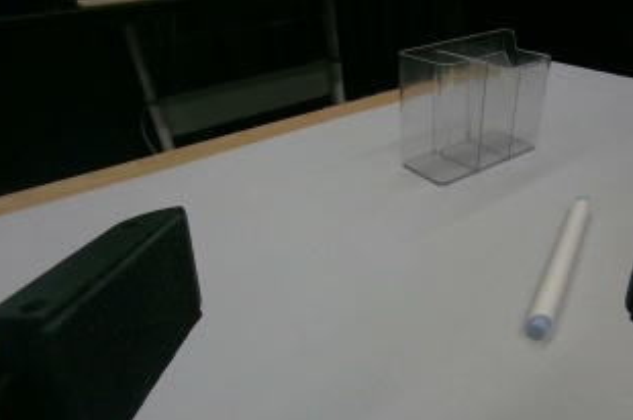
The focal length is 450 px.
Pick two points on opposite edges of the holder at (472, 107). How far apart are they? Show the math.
Physical size ≈ 12.8 cm
Opposite edges: (473, 36), (476, 172)
Size in pixels = √((476 − 473)² + (172 − 36)²) = 136 px
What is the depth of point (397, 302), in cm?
27.2
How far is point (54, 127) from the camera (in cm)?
159.5
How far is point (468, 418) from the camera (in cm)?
20.4
